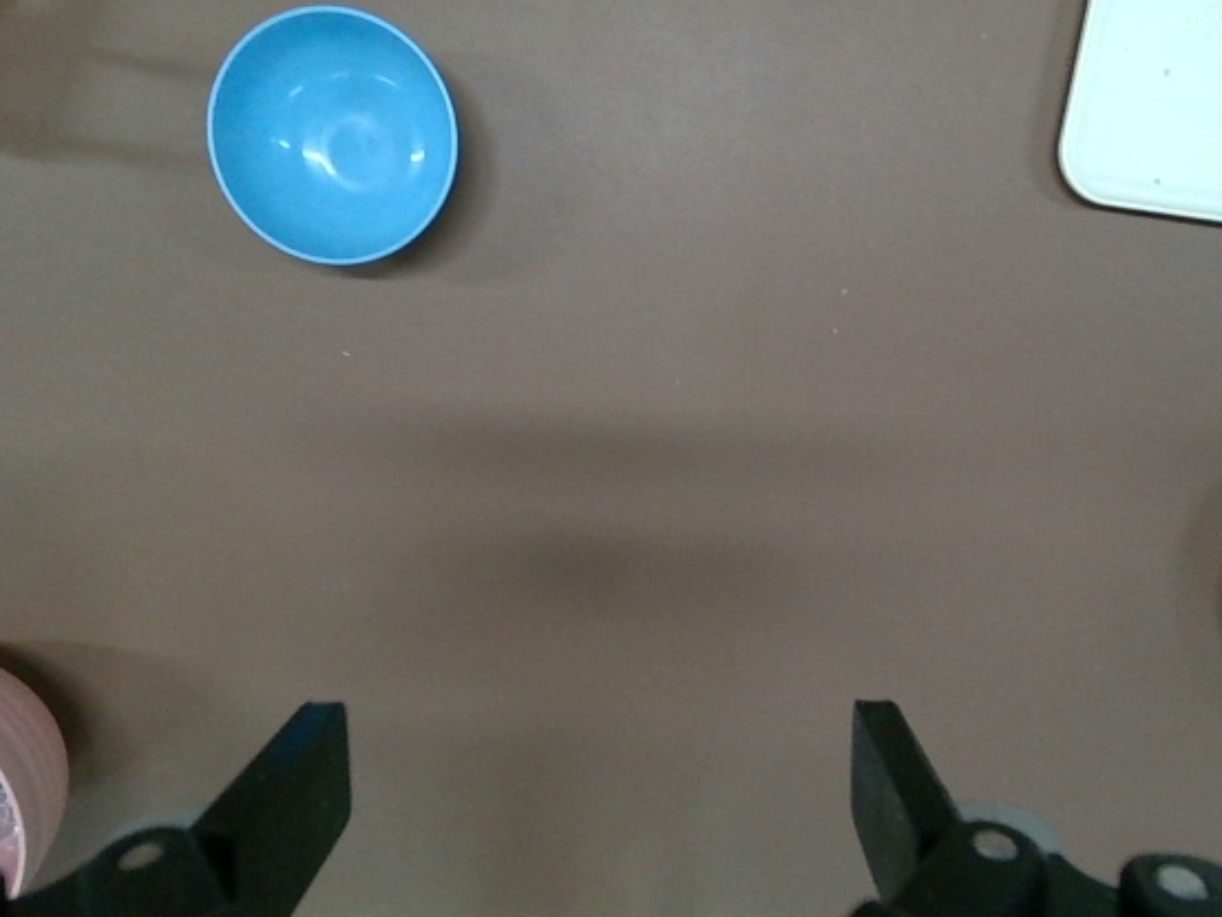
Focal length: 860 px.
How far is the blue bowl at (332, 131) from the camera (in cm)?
45.5
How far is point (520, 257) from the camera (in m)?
0.52
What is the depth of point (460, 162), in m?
0.51
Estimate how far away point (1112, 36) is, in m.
0.50
